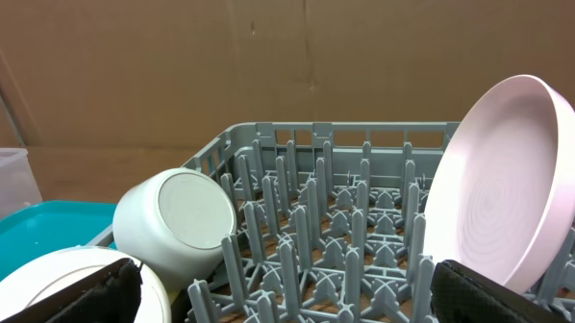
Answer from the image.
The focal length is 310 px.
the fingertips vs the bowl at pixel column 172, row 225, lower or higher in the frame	lower
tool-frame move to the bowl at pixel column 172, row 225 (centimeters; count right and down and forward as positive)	[-9.6, 8.9, 14.6]
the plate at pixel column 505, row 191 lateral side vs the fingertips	right
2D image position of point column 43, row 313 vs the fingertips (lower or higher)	lower
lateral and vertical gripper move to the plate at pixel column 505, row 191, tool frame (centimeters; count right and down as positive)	[17.0, 5.0]
